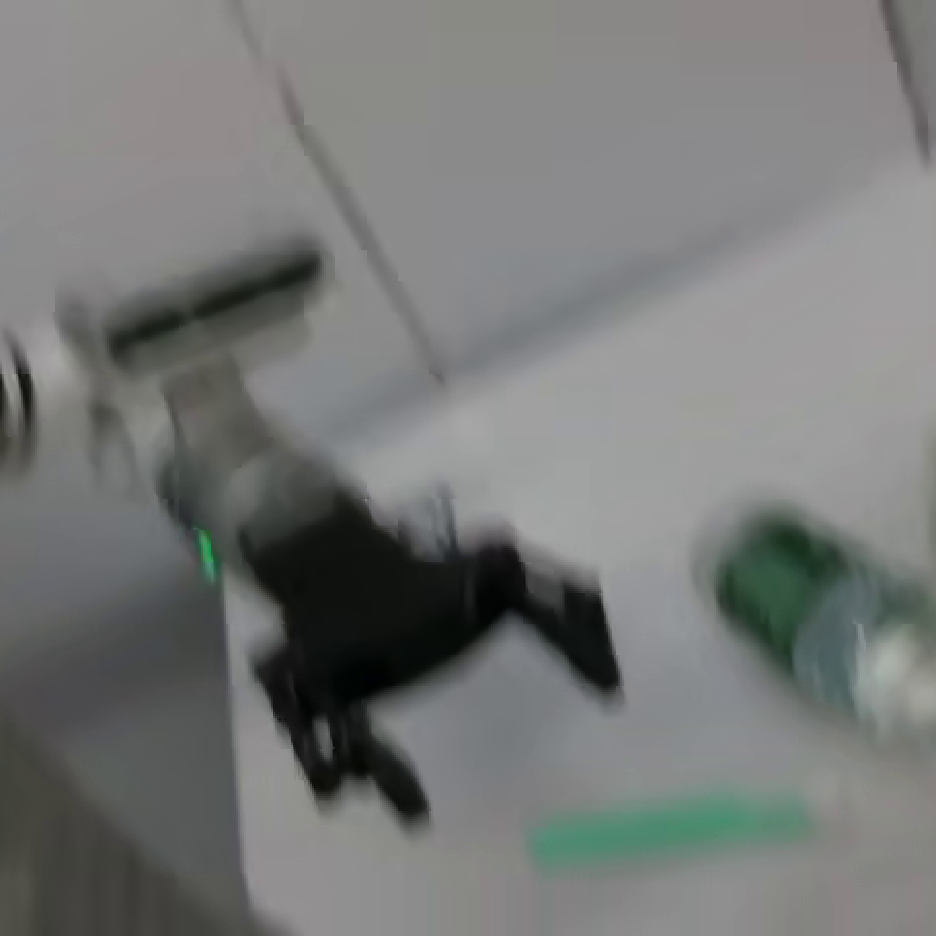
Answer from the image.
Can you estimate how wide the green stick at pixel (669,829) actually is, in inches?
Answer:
About 0.8in across.
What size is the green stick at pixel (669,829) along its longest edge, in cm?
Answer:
I'd guess 11.7cm.
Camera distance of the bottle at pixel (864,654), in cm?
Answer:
Estimated at 46.2cm.
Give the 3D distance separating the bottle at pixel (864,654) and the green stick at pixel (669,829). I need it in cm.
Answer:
Straight line: 10.4cm.
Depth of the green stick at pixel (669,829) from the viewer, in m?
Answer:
Estimated at 0.471m.
